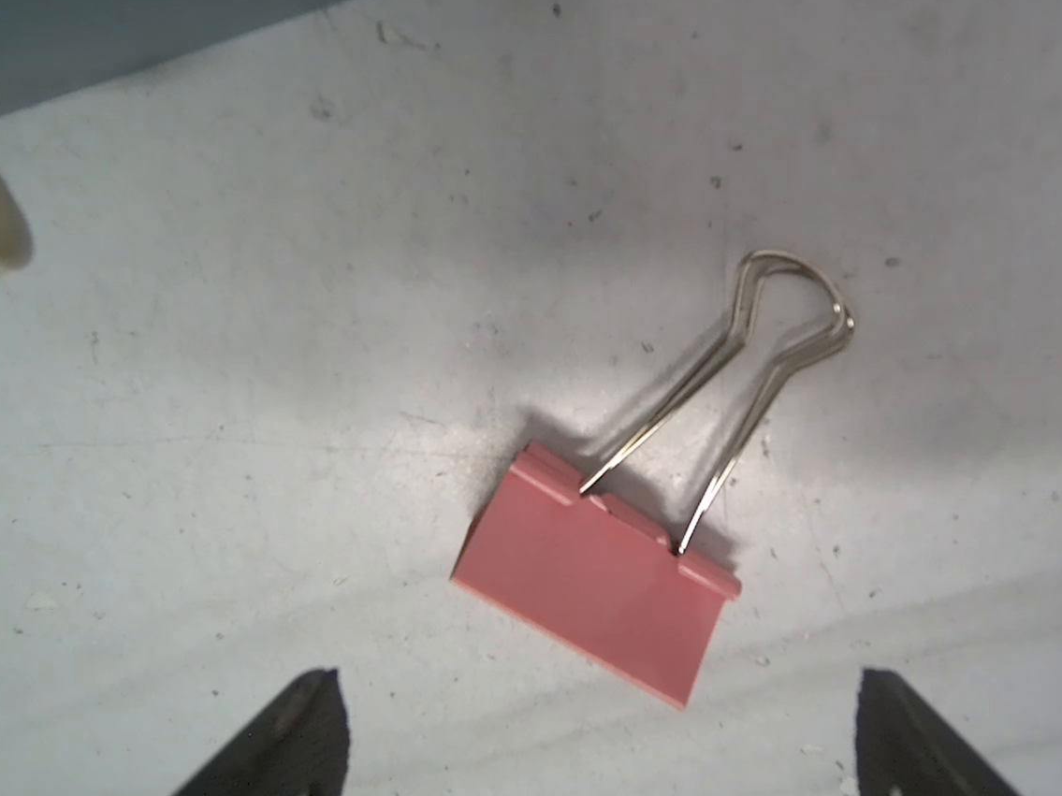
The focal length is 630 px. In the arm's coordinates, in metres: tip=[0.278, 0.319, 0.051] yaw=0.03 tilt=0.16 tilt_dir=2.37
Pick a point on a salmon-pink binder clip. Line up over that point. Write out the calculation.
Salmon-pink binder clip: at (569, 559)
Spot straight below the gripper: (620, 585)
Gap right in the image: about -0.010 m
Gap up in the image: about 0.005 m
Image right, in the arm's axes = (cos(yaw), sin(yaw)) = (cos(0.03), sin(0.03)) = (1.000, 0.030)
Image up, in the arm's axes = (-sin(yaw), cos(yaw)) = (-0.030, 1.000)
Move = gap right * image right + gap up * image up = -0.010 * (1.000, 0.030) + 0.005 * (-0.030, 1.000) = (-0.010, 0.005) m
Target = tip + move = (0.278, 0.319) + (-0.010, 0.005) = (0.268, 0.324) m
Distance to move = sqrt((-0.010)^2 + 0.005^2) = 0.011 m
Lined up before moving (within 0.02 m)? 0.011 < 0.02, so yes
